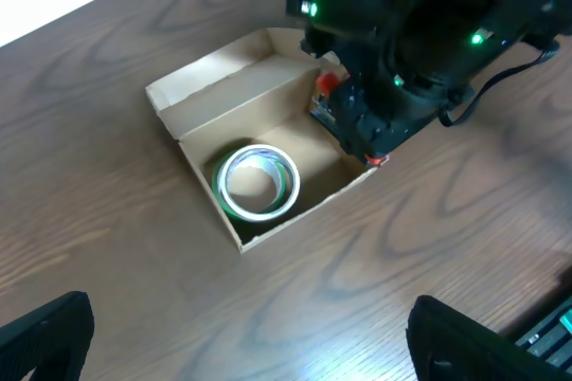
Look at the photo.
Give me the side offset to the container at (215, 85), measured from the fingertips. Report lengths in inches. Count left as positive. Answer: 2
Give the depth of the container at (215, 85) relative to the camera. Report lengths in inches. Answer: 19
